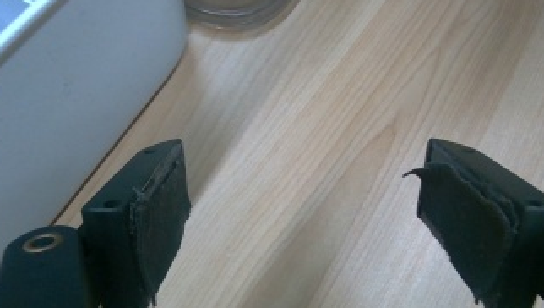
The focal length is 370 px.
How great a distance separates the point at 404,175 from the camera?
0.538 feet

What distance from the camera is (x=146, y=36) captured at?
143mm

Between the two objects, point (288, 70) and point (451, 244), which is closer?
point (451, 244)

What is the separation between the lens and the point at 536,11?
0.201 metres

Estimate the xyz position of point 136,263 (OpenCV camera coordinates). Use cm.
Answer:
(-2.6, 2.1, 7.0)

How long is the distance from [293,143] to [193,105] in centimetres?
5.1

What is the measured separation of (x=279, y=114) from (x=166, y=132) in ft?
0.174

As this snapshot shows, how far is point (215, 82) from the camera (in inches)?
7.11

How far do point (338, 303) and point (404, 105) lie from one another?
97mm

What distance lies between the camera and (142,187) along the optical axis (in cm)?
7.5

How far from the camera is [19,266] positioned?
0.061m

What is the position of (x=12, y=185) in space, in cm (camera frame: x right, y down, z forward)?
(-8.2, 1.0, 11.7)

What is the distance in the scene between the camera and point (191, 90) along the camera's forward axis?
0.179 m

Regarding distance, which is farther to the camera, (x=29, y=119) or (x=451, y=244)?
(x=29, y=119)

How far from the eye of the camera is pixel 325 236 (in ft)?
0.504

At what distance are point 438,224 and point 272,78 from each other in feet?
0.368

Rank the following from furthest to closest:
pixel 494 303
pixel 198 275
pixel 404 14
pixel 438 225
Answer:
pixel 404 14 → pixel 198 275 → pixel 438 225 → pixel 494 303
